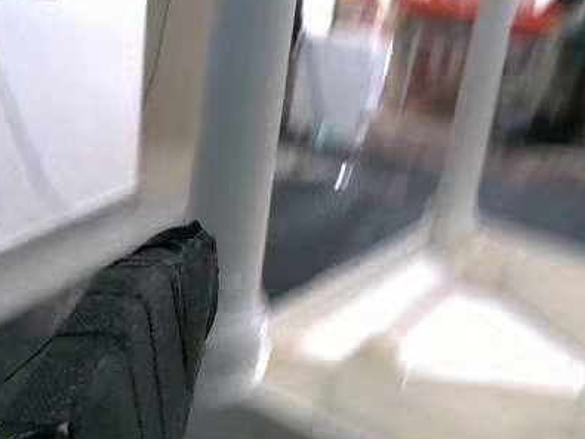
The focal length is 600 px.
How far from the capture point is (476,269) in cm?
46.8

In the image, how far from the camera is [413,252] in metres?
0.479

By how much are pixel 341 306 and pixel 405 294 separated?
0.217 ft

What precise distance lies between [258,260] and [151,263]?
164 mm

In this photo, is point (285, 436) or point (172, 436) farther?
point (285, 436)

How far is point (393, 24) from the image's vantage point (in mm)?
1234

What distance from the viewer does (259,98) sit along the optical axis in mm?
231

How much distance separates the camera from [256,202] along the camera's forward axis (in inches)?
9.67

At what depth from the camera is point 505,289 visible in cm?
45.1

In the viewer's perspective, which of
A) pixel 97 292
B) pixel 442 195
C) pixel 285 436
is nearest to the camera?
pixel 97 292

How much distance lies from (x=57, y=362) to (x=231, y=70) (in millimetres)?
164

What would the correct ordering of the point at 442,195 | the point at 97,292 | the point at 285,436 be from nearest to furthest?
the point at 97,292, the point at 285,436, the point at 442,195

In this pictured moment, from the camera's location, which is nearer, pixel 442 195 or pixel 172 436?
pixel 172 436

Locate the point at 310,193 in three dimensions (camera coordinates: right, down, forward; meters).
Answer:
(0.021, -0.029, 0.668)

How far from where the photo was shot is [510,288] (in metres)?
0.451

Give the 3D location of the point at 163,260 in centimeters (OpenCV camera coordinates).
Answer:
(-1.9, 0.6, 9.1)

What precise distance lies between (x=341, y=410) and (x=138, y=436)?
20.8 cm

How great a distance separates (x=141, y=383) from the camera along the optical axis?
0.251ft

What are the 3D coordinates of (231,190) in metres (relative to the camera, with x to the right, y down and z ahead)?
(-0.023, -0.011, 0.240)

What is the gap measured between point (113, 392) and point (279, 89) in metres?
0.176

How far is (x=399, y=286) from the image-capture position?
0.443 m
